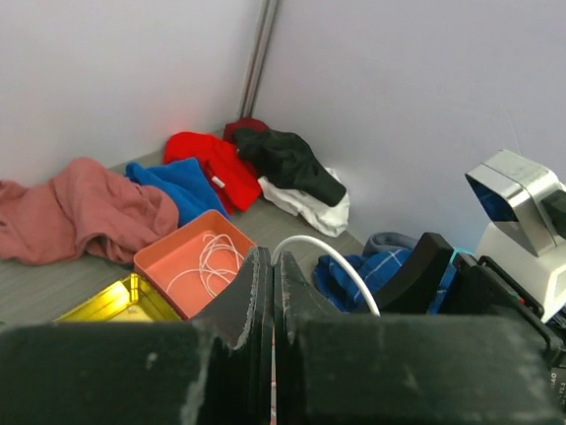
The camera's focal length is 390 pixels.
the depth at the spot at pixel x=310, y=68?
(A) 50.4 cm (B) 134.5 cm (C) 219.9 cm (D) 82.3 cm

D

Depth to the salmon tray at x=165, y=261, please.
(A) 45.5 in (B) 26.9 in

B

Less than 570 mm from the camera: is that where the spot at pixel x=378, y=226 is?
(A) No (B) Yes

A

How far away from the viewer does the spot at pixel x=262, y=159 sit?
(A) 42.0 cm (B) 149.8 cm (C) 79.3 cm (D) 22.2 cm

C

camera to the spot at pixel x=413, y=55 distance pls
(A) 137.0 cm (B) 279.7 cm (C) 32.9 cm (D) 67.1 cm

D

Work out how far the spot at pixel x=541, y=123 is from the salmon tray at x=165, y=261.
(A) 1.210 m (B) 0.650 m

B

